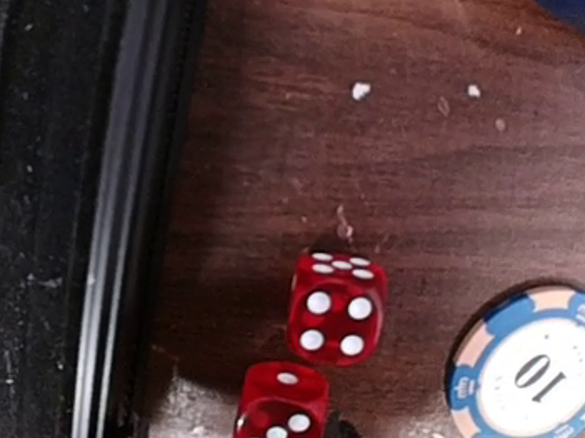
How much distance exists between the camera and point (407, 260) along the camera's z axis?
10.7 cm

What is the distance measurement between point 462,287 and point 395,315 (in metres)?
0.014

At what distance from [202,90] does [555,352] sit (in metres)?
0.089

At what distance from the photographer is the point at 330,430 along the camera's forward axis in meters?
0.093

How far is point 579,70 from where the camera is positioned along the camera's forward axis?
3.89 inches

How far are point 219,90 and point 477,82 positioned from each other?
4.8cm

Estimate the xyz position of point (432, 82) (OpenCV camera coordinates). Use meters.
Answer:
(0.026, -0.025, 0.100)

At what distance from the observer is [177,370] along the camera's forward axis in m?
0.114

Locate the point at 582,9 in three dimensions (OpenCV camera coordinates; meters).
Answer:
(0.047, -0.032, 0.078)

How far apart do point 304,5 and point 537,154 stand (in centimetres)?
5.3

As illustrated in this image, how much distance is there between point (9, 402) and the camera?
4.32 inches

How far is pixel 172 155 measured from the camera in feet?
0.325

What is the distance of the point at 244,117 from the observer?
0.102 meters

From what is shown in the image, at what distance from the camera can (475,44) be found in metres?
0.098

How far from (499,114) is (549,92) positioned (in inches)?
0.45

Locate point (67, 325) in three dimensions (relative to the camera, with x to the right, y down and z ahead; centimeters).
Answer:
(-4.2, 2.1, 10.0)

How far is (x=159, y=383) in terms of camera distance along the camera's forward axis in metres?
0.115
